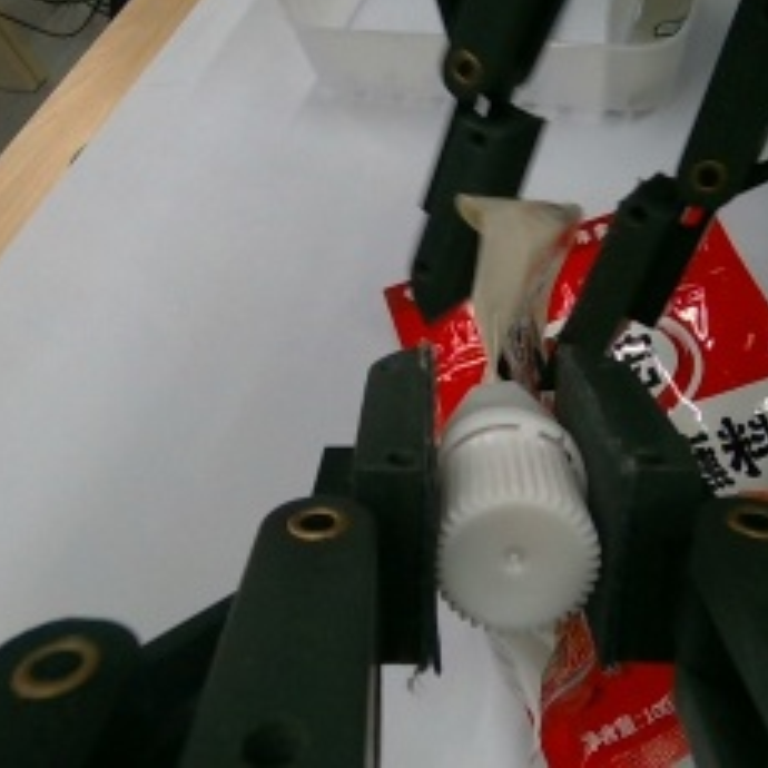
[request] In the real world, how wide is the white cap at column 515, row 525, in centimetres?
[reply] 1.5 centimetres
[request] From end to end, how long is the white cap at column 515, row 525?
(1) 3.1 centimetres
(2) 1.5 centimetres
[reply] (1) 3.1 centimetres
